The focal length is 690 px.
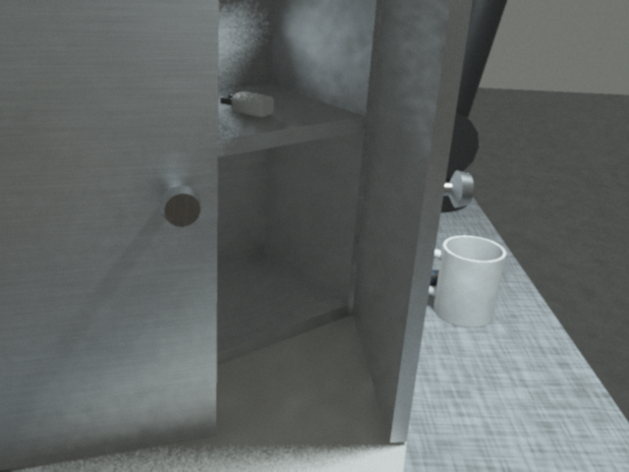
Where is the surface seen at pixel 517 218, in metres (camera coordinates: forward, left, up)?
(2.872, -0.832, 0.071)

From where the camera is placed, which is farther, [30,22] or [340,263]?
[340,263]

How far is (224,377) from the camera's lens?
0.656 meters

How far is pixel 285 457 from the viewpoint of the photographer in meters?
0.563

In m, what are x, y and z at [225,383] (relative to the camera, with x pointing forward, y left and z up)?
(0.647, 0.083, -0.137)

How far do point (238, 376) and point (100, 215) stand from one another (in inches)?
9.90

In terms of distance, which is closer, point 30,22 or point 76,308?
point 30,22

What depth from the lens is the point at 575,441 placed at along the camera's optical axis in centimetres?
60.8

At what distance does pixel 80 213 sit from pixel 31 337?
0.330 feet

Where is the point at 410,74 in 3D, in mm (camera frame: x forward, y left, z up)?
(535, -74, 124)

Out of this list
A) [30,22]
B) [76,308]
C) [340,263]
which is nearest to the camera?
[30,22]

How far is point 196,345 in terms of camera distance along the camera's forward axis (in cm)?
53.4

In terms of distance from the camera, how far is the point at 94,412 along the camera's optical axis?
530 mm

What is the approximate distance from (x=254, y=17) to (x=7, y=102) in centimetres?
37.6

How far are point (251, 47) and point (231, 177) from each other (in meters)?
0.147

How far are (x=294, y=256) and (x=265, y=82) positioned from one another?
0.204 metres

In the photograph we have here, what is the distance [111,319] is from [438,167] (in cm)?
25.8

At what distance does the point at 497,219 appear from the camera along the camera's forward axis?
112.14 inches

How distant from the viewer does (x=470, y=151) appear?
1.047 meters

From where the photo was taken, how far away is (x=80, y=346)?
1.650 feet

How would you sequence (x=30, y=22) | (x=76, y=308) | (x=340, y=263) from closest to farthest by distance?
1. (x=30, y=22)
2. (x=76, y=308)
3. (x=340, y=263)

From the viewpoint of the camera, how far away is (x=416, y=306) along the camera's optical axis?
53.1cm
